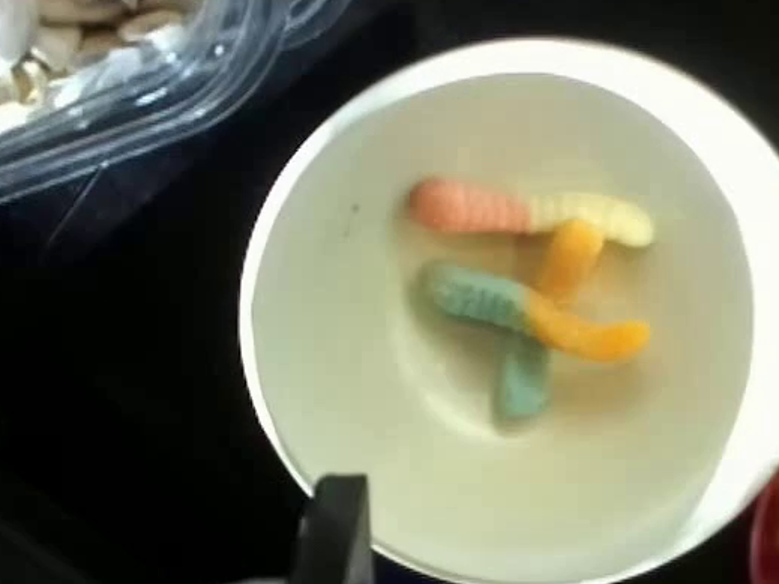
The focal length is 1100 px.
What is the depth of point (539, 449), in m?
0.258
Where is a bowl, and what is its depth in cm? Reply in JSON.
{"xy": [548, 505], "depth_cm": 24.6}
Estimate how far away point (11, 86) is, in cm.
20.8
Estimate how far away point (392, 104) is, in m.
0.200
